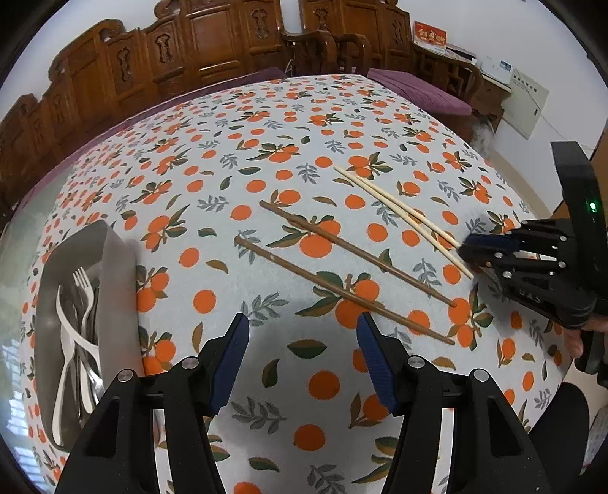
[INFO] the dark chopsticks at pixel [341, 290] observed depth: 18.3 centimetres.
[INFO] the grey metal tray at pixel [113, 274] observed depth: 14.9 centimetres.
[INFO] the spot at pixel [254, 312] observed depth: 17.4 centimetres.
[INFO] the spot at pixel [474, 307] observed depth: 16.9 centimetres.
